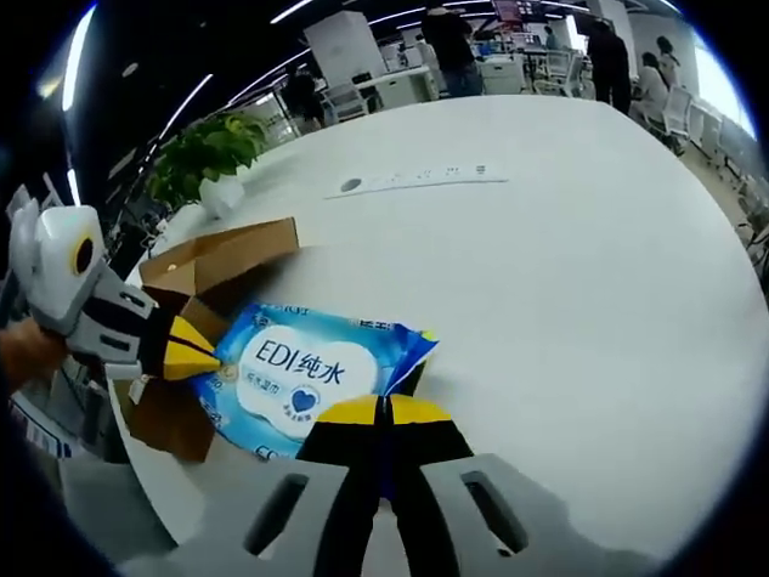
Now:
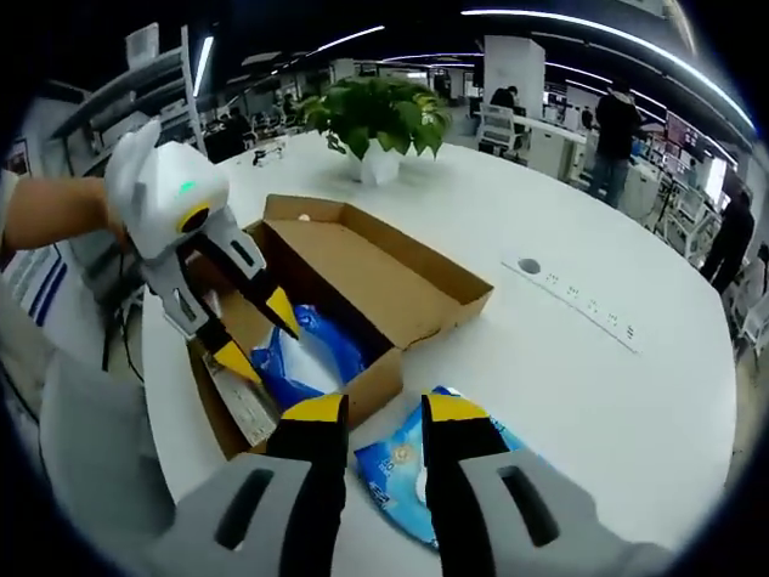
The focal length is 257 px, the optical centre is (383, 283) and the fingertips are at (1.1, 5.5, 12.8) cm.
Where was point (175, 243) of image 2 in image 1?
[79, 299]
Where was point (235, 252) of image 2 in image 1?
[125, 300]
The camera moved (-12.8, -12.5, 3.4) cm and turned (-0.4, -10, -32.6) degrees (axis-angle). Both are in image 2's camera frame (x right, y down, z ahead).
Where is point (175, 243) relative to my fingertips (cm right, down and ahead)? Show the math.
Same point in image 1: (79, 299)
Lens distortion: too large to triangulate
Depth by eye: about 13.5 cm
Right of the camera: about -14.6 cm
Down from the camera: about -2.8 cm
Offset = (right, down, depth) - fingertips = (-14.6, -2.8, 13.5) - (1.1, 5.5, 12.8) = (-15.7, -8.3, 0.7) cm
If I closed now, would that point be between the fingertips? no
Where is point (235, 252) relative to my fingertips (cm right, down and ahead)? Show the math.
Same point in image 1: (125, 300)
Lens distortion: too large to triangulate
Depth by eye: about 18.0 cm
Right of the camera: about -11.9 cm
Down from the camera: about -2.5 cm
Offset = (right, down, depth) - fingertips = (-11.9, -2.5, 18.0) - (1.1, 5.5, 12.8) = (-13.0, -8.0, 5.2) cm
If I closed now, would that point be between the fingertips? no
